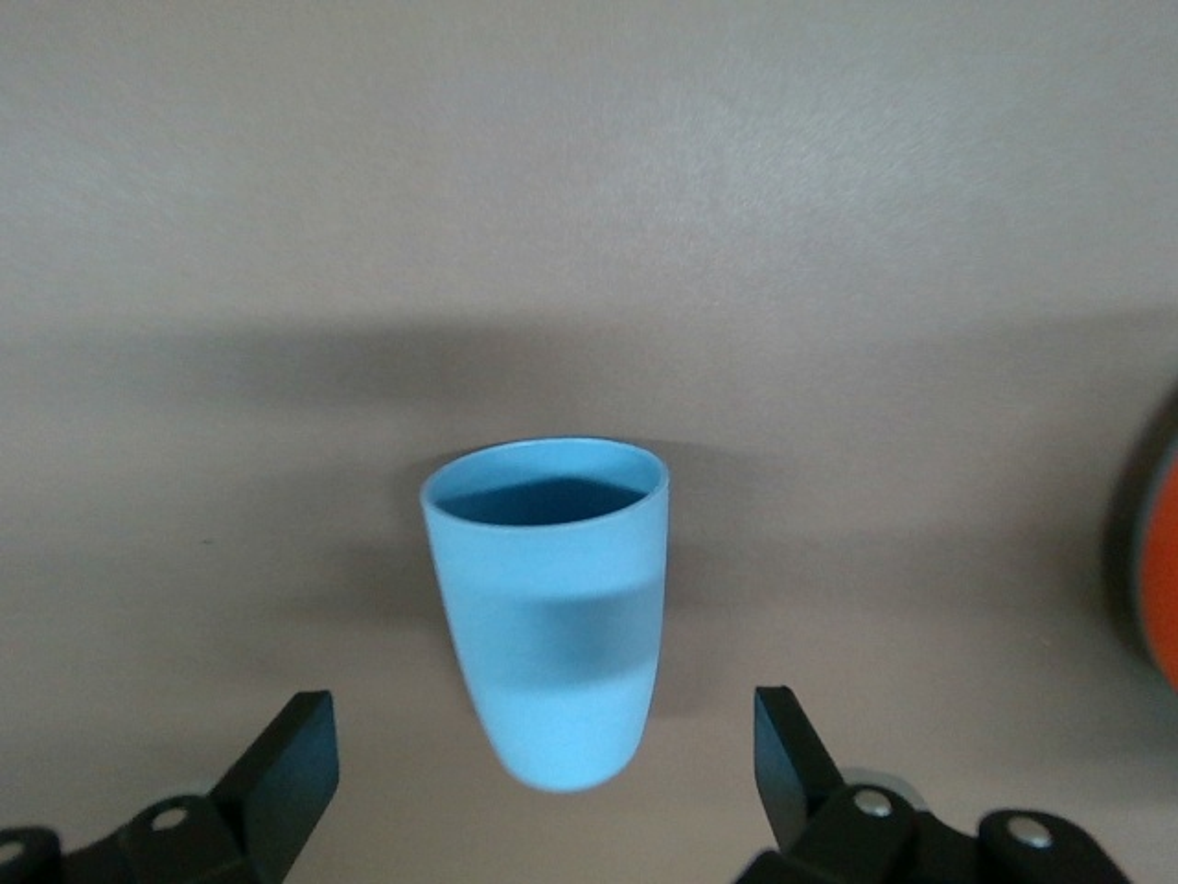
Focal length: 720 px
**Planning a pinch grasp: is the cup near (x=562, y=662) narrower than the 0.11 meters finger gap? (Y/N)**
Y

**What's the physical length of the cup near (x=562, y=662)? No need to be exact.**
End to end, the cup near (x=562, y=662) spans about 12 centimeters.

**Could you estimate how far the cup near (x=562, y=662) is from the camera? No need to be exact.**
The z-distance from the camera to the cup near (x=562, y=662) is 22 centimeters.

